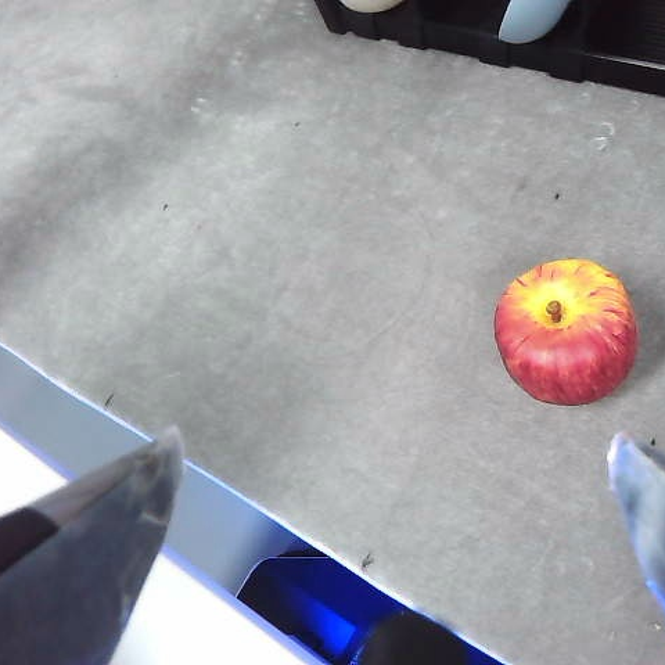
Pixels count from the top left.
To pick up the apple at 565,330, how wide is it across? 0.066 m
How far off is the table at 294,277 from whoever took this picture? 0.434 m
